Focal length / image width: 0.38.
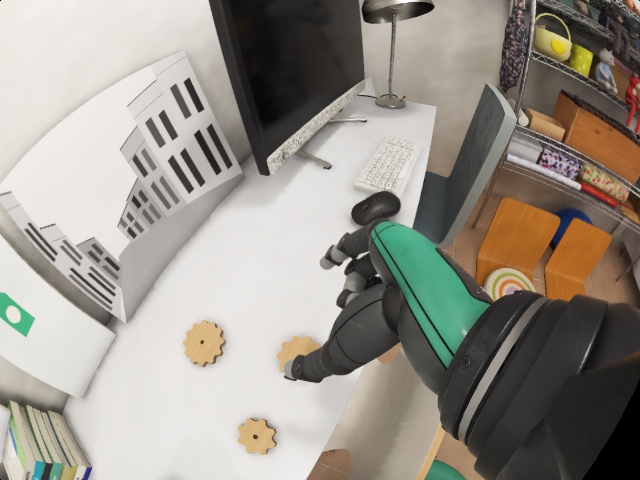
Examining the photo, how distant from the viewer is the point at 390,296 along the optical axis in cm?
9.4

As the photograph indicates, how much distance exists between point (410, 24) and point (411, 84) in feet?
1.338

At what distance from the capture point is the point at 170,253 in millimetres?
473

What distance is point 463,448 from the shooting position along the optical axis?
2.012 feet

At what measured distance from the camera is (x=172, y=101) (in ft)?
1.288

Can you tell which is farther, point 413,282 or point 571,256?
point 571,256

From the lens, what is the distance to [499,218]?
3.352 feet

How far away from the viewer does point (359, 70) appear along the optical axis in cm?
73.4

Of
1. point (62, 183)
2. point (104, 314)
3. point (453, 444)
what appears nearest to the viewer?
point (62, 183)

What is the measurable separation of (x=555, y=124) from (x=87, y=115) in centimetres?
173.7

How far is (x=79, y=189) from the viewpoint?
0.879 feet

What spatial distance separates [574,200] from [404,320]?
2.189m

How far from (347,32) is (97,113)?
72.2cm

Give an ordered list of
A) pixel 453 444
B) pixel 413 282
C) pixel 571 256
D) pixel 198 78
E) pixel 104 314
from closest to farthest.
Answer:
pixel 413 282
pixel 104 314
pixel 198 78
pixel 453 444
pixel 571 256

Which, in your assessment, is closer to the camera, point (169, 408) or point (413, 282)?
point (413, 282)

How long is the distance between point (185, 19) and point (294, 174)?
0.512 metres

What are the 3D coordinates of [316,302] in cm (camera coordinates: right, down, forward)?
(-0.6, 10.2, 38.5)

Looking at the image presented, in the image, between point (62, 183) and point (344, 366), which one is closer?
point (344, 366)

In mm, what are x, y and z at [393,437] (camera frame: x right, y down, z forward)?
(111, 299, 266)

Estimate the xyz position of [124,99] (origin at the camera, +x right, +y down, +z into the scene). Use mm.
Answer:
(-377, -271, 298)

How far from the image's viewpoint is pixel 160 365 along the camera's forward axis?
1.073 ft

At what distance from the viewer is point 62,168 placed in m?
0.228

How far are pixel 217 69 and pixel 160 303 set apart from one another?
0.589m
